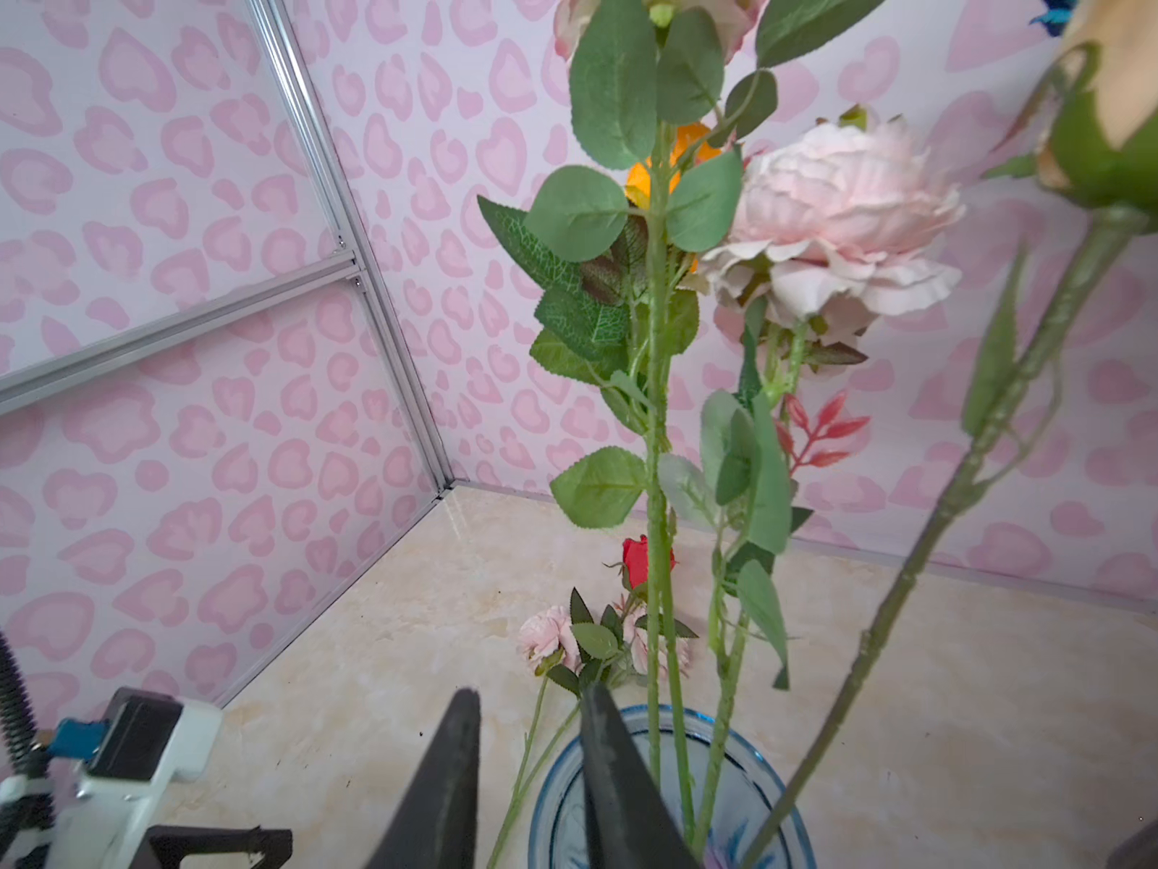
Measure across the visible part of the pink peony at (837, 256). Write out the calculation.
Physical size ≈ 6.3 cm
Edges: (793, 143), (864, 325)
Size in pixels = √((864 - 793)² + (325 - 143)²) = 195 px
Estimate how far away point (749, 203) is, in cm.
15.5
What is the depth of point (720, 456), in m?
0.170
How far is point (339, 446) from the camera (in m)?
0.787
